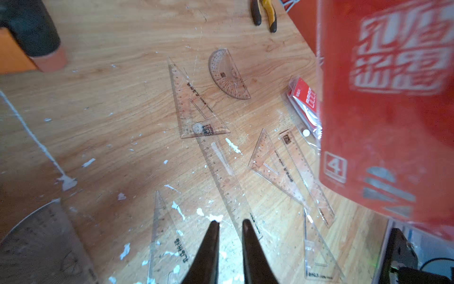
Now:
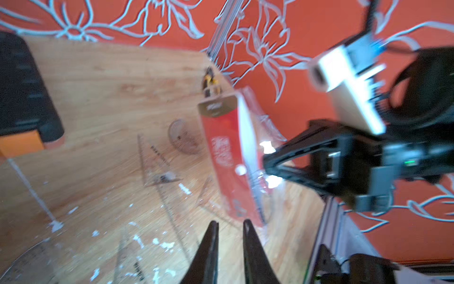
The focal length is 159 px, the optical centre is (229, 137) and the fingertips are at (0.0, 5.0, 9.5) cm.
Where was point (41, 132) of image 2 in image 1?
[14, 32]
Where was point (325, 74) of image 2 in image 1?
out of view
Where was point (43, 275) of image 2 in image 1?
[56, 248]
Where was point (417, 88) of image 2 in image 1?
out of view
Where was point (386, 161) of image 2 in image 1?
out of view
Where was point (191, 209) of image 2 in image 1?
[242, 172]
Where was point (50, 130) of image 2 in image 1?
[30, 31]
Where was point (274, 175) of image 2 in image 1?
out of view
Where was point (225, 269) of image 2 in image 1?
[288, 252]
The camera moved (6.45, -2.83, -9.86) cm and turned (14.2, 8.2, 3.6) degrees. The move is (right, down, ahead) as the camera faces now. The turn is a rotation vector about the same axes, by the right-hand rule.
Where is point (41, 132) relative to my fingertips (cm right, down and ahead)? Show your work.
Match in image 1: (14, 32)
Lens distortion: small
With the camera's turn undone = (14, 32) rotated by (-14.2, -8.2, -3.6) degrees = (-35, 80)
Disparity in x = -35 − 41 = -76 px
Pixels from centre = -35 − 229 = -264 px
Depth = (focal length × move right − pixels from centre × move ahead) / disparity = (159 × 6.45 − (-264) × (-9.86)) / (-76) = (1025.55 − 2603.04) / (-76) = -1577.49 / (-76) = 20.8 cm
Right of the camera = (x − centre x) × depth / focal length = (41 − 229) × 20.8 / 159 = -24.6 cm
Down from the camera = (y − centre y) × depth / focal length = (132 − 137) × 20.8 / 159 = -0.7 cm
Offset = (right, down, depth) − fingertips = (-24.6, -0.7, 20.8) − (0.0, 5.0, 9.5) = (-24.6, -5.7, 11.3) cm
Between the fingers? no
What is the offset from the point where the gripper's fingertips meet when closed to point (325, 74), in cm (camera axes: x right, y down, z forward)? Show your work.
Match in image 1: out of view, so can't triangulate
Depth ≈ 14.8 cm
Right of the camera ≈ 8.9 cm
Down from the camera ≈ -5.5 cm
Offset = (right, down, depth) − fingertips = (8.9, -5.5, 14.8) − (0.0, 5.0, 9.5) = (8.9, -10.5, 5.3) cm
Between the fingers? no
